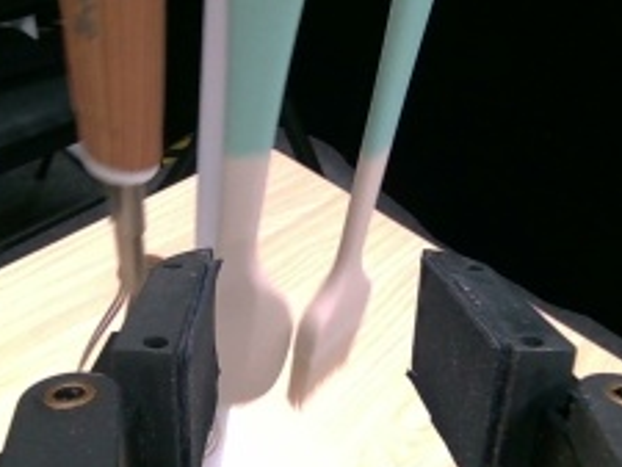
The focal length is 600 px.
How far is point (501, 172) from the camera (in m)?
1.275
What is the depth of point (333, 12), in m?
1.511
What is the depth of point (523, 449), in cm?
8.5
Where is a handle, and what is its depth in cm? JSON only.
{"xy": [109, 1], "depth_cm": 11.3}
